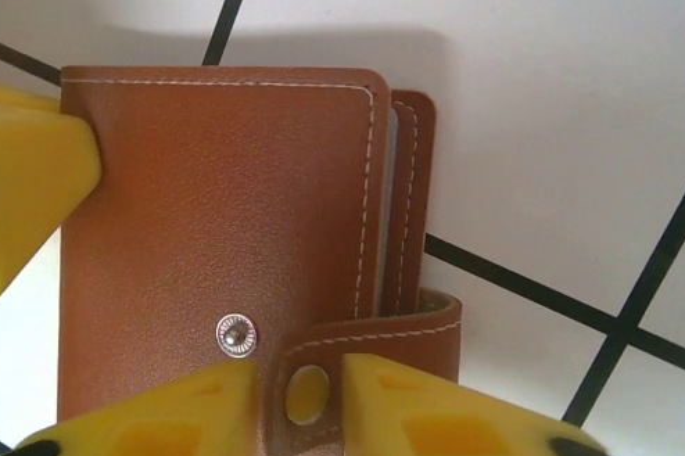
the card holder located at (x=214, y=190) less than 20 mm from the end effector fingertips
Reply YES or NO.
NO
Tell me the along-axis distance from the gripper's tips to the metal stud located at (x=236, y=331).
15 mm
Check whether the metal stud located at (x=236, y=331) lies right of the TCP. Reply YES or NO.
NO
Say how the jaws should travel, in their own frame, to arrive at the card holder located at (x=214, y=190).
17 mm to the left, then 23 mm up, then 27 mm forward
